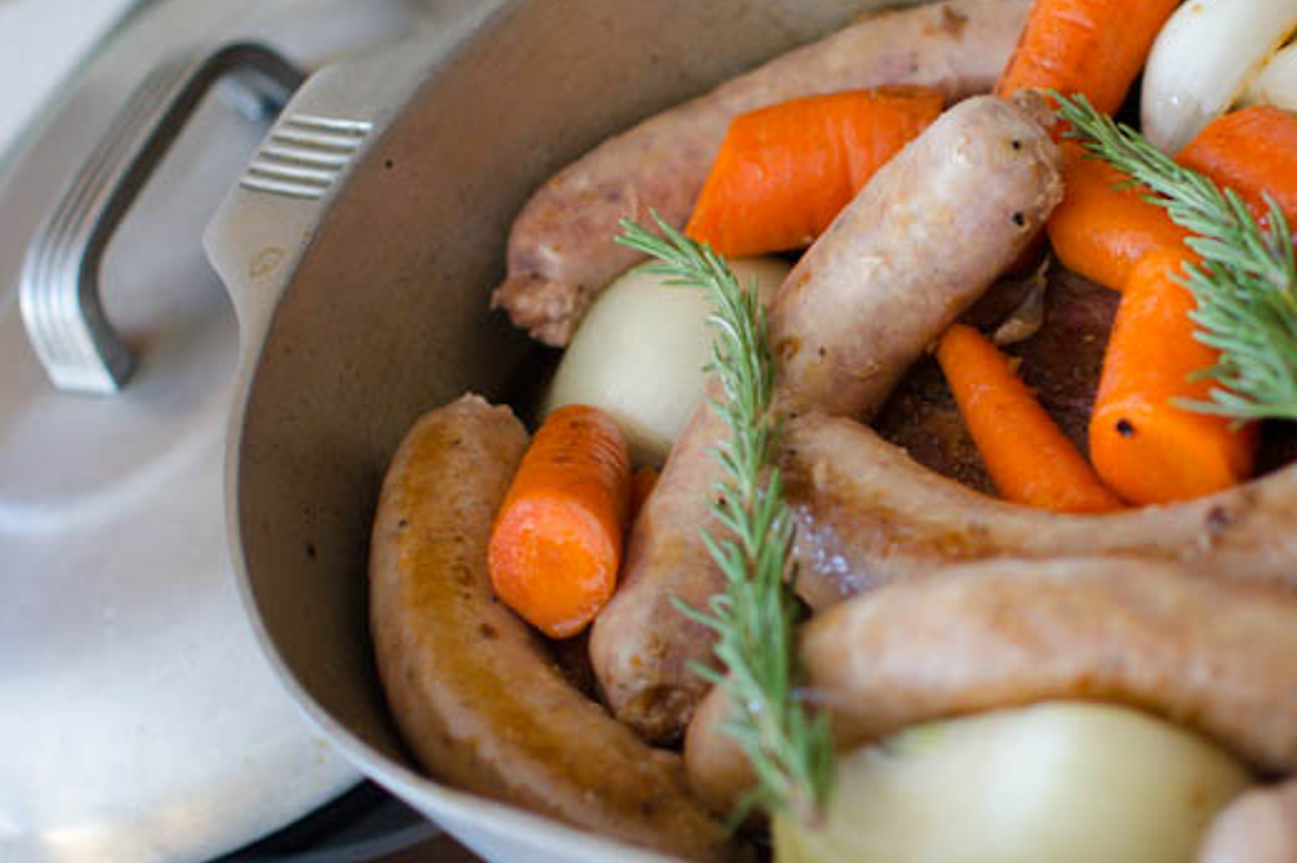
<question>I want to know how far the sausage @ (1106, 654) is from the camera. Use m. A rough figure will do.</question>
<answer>0.43 m</answer>
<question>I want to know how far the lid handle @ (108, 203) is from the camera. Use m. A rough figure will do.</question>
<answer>0.61 m</answer>
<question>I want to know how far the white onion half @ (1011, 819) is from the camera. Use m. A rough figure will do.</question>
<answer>0.42 m</answer>
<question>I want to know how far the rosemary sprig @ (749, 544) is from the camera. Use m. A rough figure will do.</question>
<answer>0.48 m</answer>
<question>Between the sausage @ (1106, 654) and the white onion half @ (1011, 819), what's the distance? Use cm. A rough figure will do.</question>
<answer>3 cm</answer>
